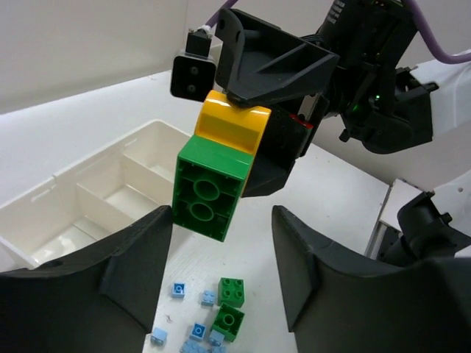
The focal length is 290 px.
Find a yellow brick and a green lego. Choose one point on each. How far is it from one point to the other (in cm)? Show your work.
Yellow brick: pixel (229, 125), depth ≈ 13.4 cm
Green lego: pixel (231, 287), depth ≈ 38.0 cm
Offset across the image ≈ 16.7 cm
Depth offset = 38.0 − 13.4 = 24.6 cm
Straight-line distance = √(offset across the image² + depth offset²) = √(16.7² + 24.6²) = 29.7 cm
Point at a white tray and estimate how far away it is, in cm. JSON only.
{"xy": [68, 209], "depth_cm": 39.1}
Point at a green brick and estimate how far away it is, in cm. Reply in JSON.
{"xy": [213, 170], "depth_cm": 12.5}
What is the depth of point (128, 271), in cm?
8.7
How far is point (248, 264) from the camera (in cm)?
43.3
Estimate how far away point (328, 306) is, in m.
0.064
